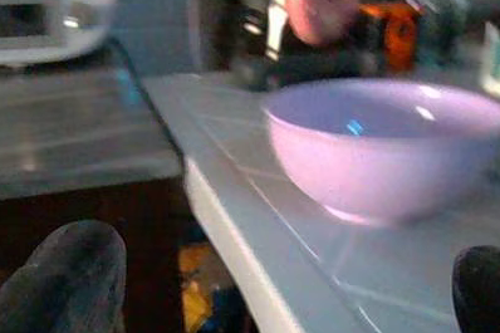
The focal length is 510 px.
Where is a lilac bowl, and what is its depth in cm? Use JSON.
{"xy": [383, 152], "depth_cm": 25.2}
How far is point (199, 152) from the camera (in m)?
0.433
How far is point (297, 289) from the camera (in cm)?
24.9
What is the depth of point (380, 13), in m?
0.684
